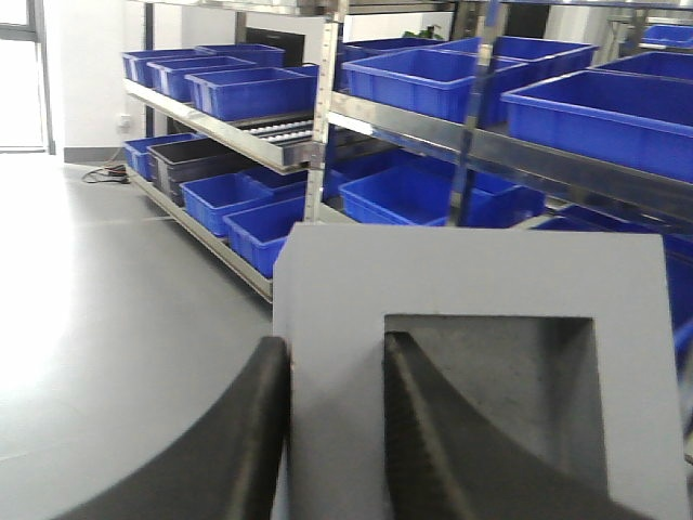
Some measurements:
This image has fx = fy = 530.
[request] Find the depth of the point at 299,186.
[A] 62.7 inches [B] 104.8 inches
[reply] B
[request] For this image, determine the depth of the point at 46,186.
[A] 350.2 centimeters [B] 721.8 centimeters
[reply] A
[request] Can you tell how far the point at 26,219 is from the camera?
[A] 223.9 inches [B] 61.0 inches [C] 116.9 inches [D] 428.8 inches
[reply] C
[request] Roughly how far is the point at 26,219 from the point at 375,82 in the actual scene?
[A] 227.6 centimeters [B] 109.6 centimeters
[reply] A
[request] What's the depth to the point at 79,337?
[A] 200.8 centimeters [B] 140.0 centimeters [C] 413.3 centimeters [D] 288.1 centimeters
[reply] A
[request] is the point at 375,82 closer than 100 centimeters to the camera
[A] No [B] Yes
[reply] A
